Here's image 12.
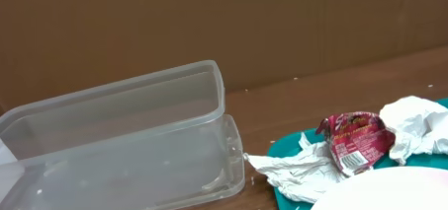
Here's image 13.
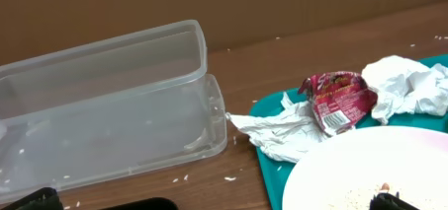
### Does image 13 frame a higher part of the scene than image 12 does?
no

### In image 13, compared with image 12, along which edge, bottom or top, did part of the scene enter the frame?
bottom

